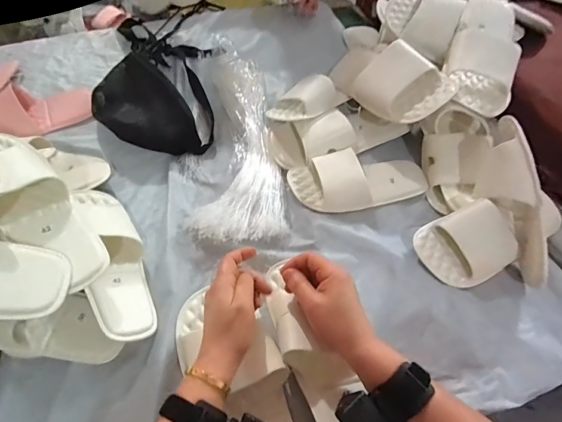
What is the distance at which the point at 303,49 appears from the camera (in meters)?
0.837

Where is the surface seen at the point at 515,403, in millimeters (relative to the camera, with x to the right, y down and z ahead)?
(275, 227, 450)

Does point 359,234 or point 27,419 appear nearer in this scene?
point 27,419

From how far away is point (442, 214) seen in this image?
1.946 feet

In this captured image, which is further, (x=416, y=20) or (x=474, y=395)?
(x=416, y=20)

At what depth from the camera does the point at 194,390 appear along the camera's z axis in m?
0.326

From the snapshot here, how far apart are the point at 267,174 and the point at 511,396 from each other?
426 mm

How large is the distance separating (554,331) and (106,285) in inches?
23.14

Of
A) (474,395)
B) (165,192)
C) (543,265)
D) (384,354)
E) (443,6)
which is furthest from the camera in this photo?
(443,6)

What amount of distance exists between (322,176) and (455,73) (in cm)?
28.6

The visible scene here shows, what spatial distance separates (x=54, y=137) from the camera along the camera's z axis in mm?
618

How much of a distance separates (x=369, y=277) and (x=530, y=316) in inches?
8.39

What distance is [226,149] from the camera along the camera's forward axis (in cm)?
62.9

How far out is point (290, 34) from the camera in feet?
2.880

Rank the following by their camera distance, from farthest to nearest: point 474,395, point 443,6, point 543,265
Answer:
1. point 443,6
2. point 543,265
3. point 474,395

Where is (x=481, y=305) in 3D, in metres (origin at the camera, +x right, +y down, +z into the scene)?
(0.270, 0.129, 0.512)

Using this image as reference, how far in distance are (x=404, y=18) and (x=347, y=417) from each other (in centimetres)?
64.5

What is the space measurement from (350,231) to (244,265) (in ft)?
0.558

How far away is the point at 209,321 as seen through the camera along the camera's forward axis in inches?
14.51

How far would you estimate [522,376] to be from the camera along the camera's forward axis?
46.5 centimetres

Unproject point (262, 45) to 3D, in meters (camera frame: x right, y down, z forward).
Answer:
(-0.047, -0.404, 0.866)

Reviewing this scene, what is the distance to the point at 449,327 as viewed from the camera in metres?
0.492
